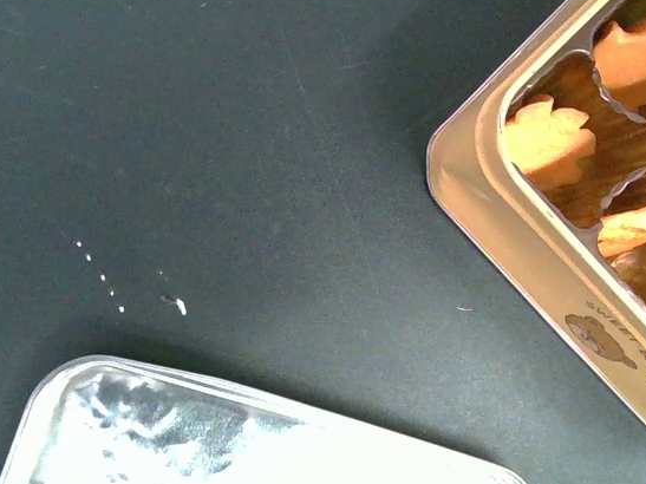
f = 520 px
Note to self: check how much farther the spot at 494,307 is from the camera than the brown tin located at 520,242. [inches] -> 1.3
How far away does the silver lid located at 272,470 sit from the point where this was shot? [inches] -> 7.1
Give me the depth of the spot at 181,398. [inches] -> 6.9
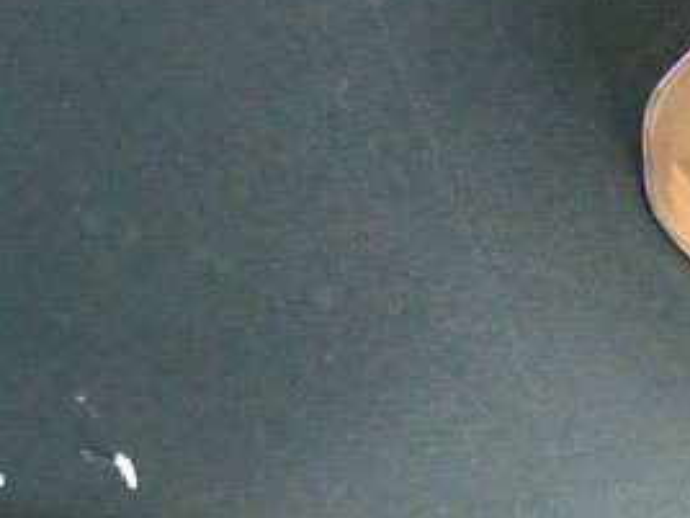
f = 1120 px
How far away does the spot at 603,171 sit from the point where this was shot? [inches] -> 7.7
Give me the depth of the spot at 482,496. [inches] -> 7.5
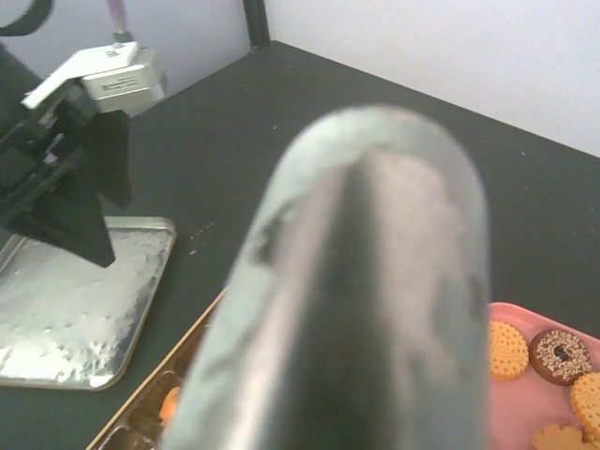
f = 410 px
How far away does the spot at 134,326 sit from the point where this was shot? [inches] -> 15.0
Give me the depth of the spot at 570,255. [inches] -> 15.1
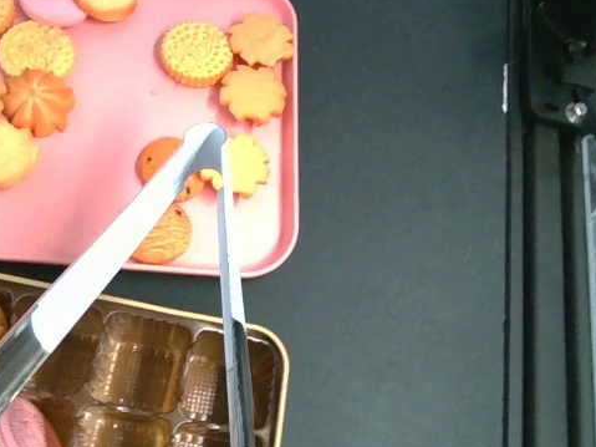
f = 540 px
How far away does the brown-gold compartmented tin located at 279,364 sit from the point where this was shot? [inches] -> 10.1
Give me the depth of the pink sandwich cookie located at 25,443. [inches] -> 8.9
